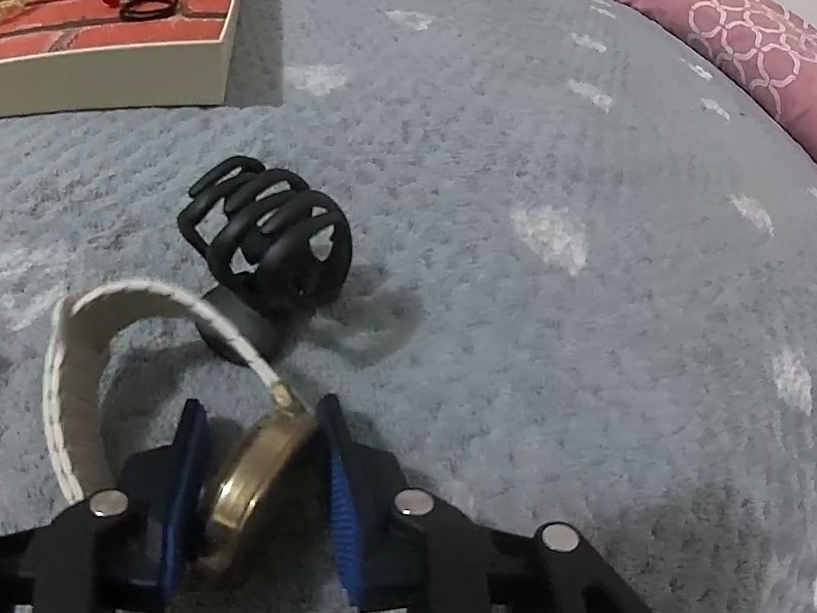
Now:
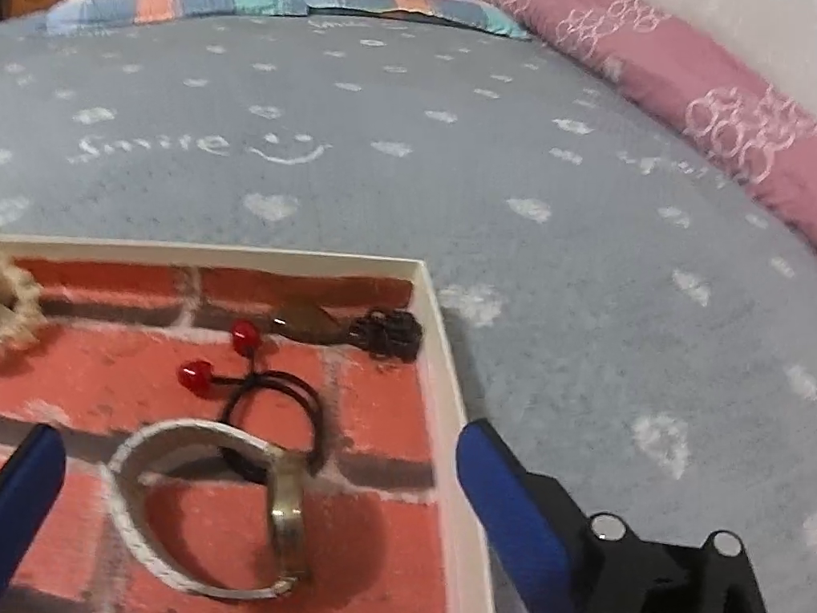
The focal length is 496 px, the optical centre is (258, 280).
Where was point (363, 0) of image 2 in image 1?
out of view
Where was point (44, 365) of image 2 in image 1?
[27, 18]
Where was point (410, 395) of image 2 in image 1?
[230, 0]
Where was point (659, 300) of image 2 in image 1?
out of view
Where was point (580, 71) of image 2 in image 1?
out of view
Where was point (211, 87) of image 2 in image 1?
out of view
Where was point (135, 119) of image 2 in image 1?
out of view
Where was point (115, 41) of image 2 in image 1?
out of view
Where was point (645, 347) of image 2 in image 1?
out of view
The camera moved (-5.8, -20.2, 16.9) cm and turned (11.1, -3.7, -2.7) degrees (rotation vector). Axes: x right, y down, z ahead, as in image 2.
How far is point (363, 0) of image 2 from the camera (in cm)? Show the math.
Match in image 1: out of view, so can't triangulate
Depth ≈ 111.1 cm
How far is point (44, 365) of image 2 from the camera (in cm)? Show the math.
Match in image 1: (27, 18)
Lens distortion: too large to triangulate
Depth ≈ 22.5 cm
